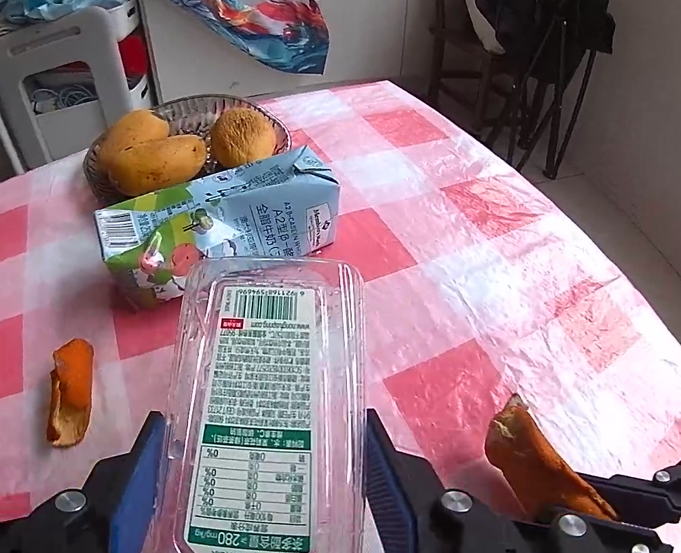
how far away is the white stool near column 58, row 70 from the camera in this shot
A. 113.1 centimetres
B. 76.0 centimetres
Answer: B
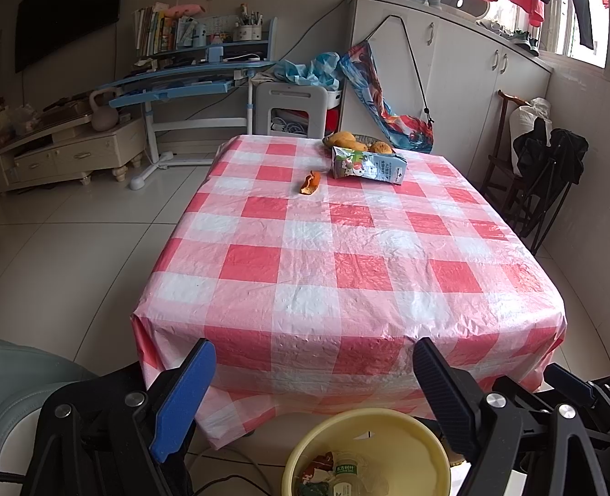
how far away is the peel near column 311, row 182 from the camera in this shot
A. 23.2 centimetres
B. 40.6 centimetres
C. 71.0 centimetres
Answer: B
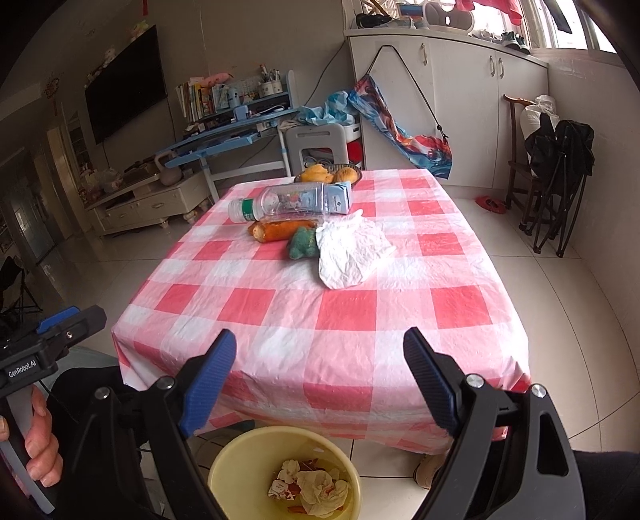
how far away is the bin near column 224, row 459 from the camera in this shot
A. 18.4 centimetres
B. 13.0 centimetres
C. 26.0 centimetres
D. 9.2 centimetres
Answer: C
